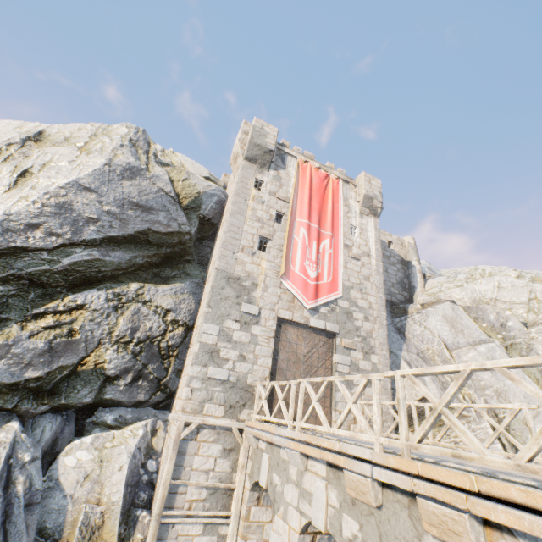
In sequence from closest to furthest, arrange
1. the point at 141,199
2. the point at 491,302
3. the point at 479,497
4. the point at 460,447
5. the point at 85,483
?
the point at 479,497
the point at 460,447
the point at 85,483
the point at 141,199
the point at 491,302

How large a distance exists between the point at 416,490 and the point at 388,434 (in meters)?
6.41

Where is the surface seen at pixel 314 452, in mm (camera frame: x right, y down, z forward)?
(878, 3658, 5457)

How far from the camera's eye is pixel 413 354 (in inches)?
586

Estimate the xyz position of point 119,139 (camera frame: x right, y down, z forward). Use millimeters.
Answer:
(-6951, -6055, 12461)

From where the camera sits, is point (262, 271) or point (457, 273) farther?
point (457, 273)

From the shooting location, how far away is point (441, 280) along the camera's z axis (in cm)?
2030

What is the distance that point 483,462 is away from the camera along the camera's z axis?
292 cm

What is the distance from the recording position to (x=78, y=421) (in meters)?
9.14

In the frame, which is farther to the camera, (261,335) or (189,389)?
(261,335)

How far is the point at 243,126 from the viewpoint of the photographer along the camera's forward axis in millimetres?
15156

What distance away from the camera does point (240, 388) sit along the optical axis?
9.76 meters

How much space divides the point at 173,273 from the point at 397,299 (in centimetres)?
1522

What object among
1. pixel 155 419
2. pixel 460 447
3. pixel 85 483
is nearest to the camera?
pixel 460 447

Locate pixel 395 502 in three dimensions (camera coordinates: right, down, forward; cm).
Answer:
(181, 337, 395)

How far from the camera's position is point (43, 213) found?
8836 mm

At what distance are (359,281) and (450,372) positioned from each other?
10.9 metres

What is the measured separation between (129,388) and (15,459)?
10.1ft

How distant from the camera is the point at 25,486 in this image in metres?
6.61

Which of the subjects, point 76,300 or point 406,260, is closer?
point 76,300

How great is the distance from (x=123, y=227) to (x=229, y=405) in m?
7.83

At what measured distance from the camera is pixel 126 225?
35.4ft

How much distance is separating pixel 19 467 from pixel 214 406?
5.00 m
